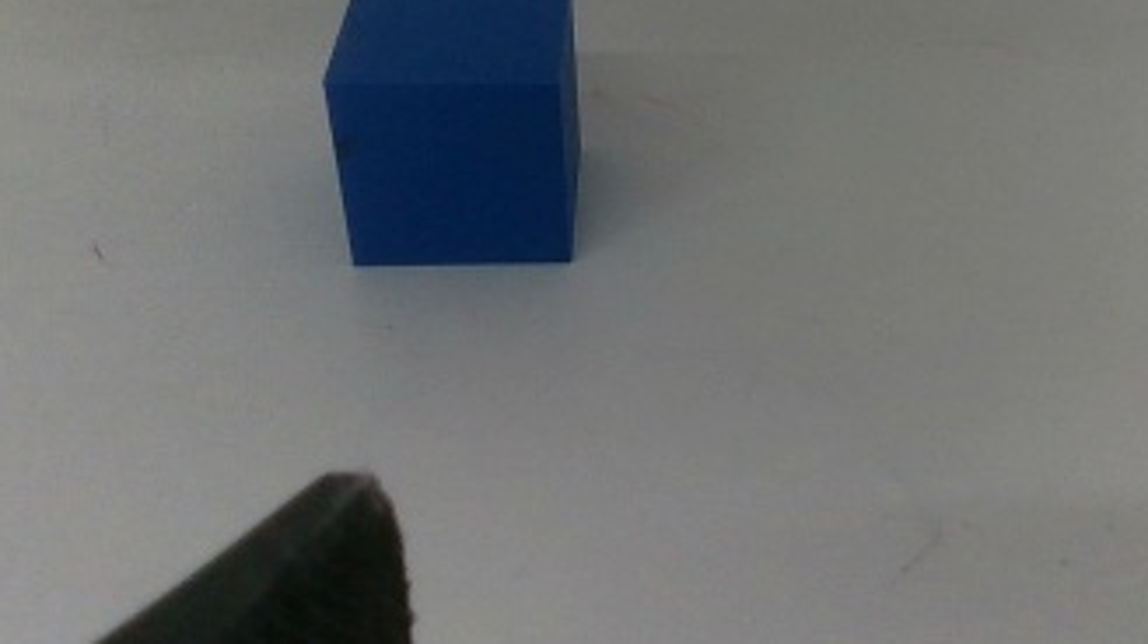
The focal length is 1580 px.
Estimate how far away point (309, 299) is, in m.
0.371
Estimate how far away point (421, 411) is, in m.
0.342
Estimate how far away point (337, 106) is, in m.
0.354
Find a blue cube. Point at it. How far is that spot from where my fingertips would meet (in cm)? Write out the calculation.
Where the fingertips would meet: at (901, 579), depth ≈ 11.9 cm
Blue cube: at (449, 85), depth ≈ 35.3 cm
Ahead = object depth - fingertip depth = 35.3 - 11.9 = 23.4 cm
Right of the fingertips ≈ -8.8 cm
Down from the fingertips ≈ -4.8 cm
Straight-line distance = √(ahead² + right² + down²) = √(23.4² + (-8.8)² + (-4.8)²) = 25.5 cm
